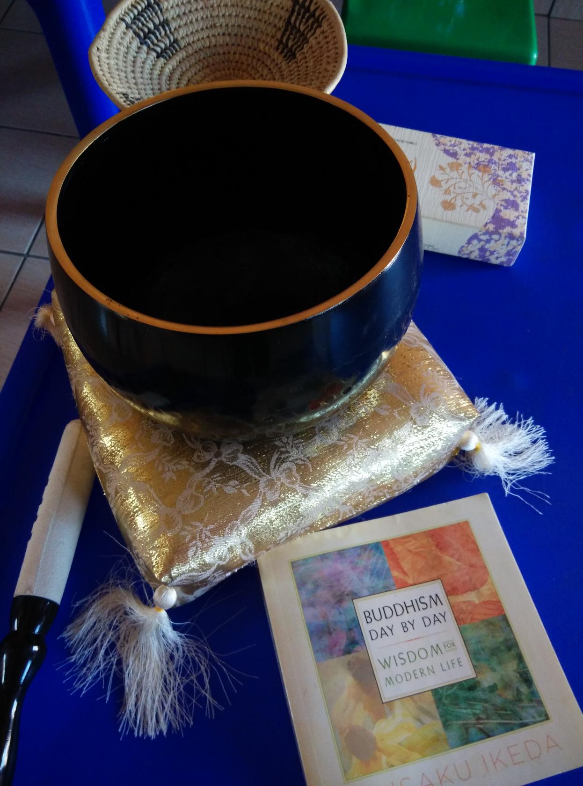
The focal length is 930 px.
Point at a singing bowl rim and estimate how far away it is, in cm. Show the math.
Location: (237, 328)
Edge pixels: (48, 227), (416, 196)
Span in the image = sqrt((416 - 48)^2 + (227 - 196)^2) = 369 px
Physical span ≈ 16.8 cm
Distance from the camera = focal length * physical span / span in the image = 930 * 16.8 / 369 = 42.3 cm
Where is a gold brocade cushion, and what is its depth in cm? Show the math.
Location: (262, 476)
Edge pixels: (108, 494), (476, 416)
Span in the image = sqrt((476 - 108)^2 + (494 - 416)^2) = 376 px
Physical span ≈ 21.1 cm
Distance from the camera = focal length * physical span / span in the image = 930 * 21.1 / 376 = 52.2 cm
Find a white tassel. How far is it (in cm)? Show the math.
Location: (142, 658)
Edge pixels: (82, 602), (212, 712)
Span in the image = sqrt((212 - 82)^2 + (712 - 602)^2) = 170 px
Physical span ≈ 9.3 cm
Distance from the camera = focal length * physical span / span in the image = 930 * 9.3 / 170 = 50.9 cm
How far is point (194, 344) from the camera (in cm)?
40.0
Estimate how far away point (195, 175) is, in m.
0.541
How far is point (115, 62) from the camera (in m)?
0.589
